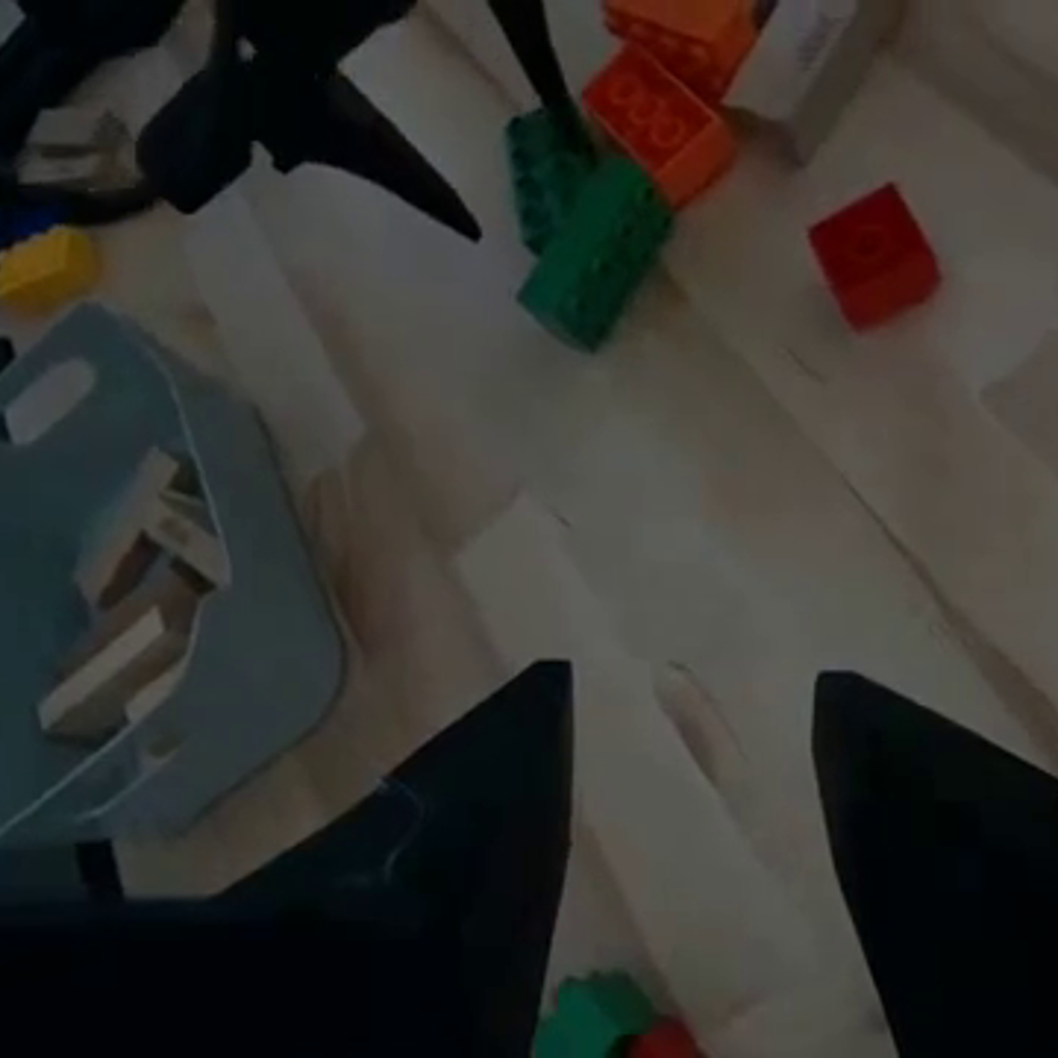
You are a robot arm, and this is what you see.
Question: Judging by the photo, is the orange brick at pixel (668,127) more to the left or more to the right than the small red brick at pixel (877,254)? Answer in JSON.
Answer: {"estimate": "left"}

Question: which way does the small red brick at pixel (877,254) need to move to get to the green brick at pixel (595,265)? left or right? Answer in JSON.
Answer: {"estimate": "left"}

Question: In this gripper camera view, is the small red brick at pixel (877,254) narrow enough to fit between fingers that open to 2 inches? Answer in JSON.
Answer: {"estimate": true}

Question: Is the orange brick at pixel (668,127) narrow enough for the jaws at an opening of 2 inches? Answer in JSON.
Answer: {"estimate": true}

